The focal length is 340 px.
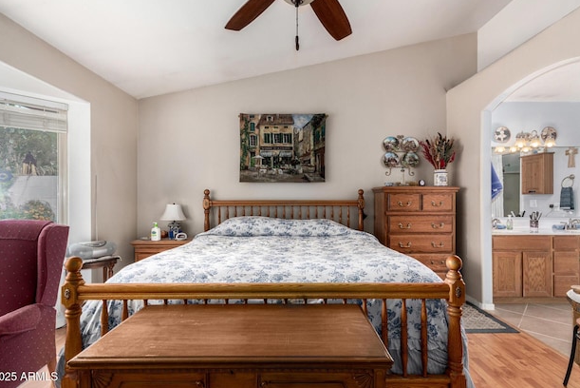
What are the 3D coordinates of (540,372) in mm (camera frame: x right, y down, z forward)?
(1724, 1224, 2326)

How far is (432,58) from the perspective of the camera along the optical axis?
14.2ft

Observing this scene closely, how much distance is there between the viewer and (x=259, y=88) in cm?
429

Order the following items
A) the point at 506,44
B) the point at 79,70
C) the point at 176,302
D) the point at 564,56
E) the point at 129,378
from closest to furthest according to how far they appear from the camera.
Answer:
1. the point at 129,378
2. the point at 176,302
3. the point at 564,56
4. the point at 79,70
5. the point at 506,44

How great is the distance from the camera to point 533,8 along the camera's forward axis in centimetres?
337

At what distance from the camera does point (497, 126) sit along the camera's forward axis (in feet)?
14.5

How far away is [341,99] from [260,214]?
177 centimetres

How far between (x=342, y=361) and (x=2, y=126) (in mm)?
3333

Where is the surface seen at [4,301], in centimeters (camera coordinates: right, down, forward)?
(-165, 62, 200)

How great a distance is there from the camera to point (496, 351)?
2.65 metres

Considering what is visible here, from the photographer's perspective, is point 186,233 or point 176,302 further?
point 186,233

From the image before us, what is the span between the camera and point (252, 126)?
4239 mm

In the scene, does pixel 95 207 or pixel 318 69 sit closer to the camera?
pixel 95 207

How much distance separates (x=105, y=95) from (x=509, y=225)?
16.3 feet

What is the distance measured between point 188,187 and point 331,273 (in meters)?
2.83

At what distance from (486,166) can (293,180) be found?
216cm

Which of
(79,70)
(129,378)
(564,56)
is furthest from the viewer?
(79,70)

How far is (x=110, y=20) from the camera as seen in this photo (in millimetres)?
2583

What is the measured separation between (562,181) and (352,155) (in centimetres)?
270

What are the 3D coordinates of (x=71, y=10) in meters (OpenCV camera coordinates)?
(-1.53, -1.28, 2.40)

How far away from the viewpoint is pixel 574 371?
2.35m

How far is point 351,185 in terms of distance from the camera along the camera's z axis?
14.1 ft

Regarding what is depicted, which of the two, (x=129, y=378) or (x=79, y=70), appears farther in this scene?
(x=79, y=70)
